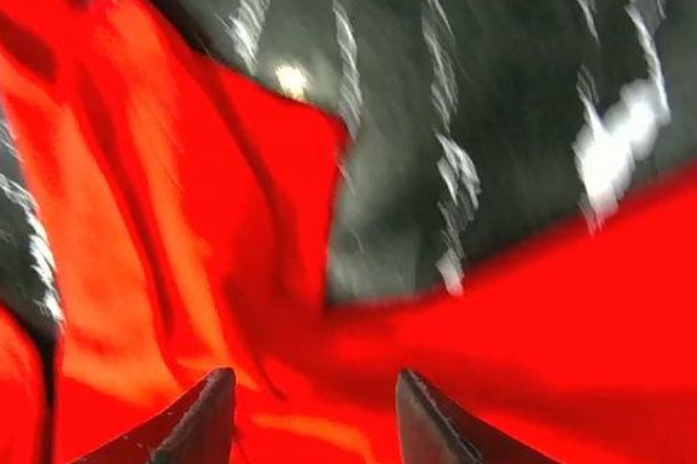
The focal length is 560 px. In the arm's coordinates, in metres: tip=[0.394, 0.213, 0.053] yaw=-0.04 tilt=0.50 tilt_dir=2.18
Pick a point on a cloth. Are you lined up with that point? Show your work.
Cloth: at (609, 346)
Spot straight below the gripper: (348, 322)
Gap right in the picture ≈ 0.076 m
Gap up in the picture ≈ 0.002 m
Picture right, in the arm's axes = (cos(yaw), sin(yaw)) = (cos(-0.04), sin(-0.04)) = (0.999, -0.040)
Picture up, in the arm's axes = (-sin(yaw), cos(yaw)) = (0.040, 0.999)
Move = gap right × picture right + gap up × picture up = 0.076 × (0.999, -0.040) + 0.002 × (0.040, 0.999) = (0.076, -0.001) m
New position = tip + move = (0.394, 0.213) + (0.076, -0.001) = (0.470, 0.212) m
Distance to move = √(0.076² + (-0.001)²) = 0.076 m
Lined up (within 0.02 m)? 0.076 ≥ 0.02, so no
